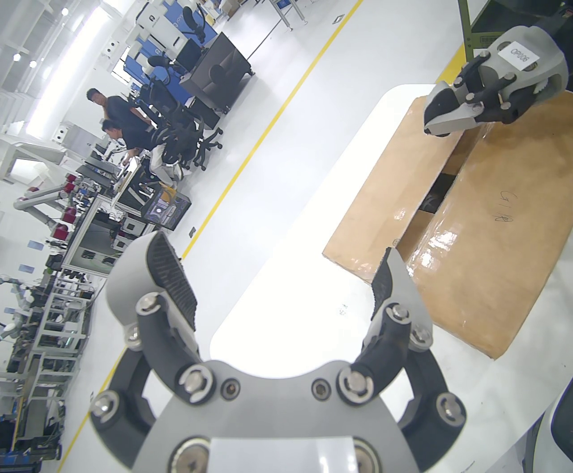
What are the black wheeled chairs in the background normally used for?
Sitting at a desk
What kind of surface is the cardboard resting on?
It is resting on a smooth white tabletop.
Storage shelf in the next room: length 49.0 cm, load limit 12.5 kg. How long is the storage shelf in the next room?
49.0 cm
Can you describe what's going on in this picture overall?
A robot gripper is open in the foreground above a white table, where a second gripper is near a brown cardboard box. Behind them is a bright workshop or lab with yellow lines on a pale floor. Two people in dark tops are near some equipment in the background.
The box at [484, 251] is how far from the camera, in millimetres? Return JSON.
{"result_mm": 222}
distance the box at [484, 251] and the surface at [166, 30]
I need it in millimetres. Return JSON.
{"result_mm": 4128}
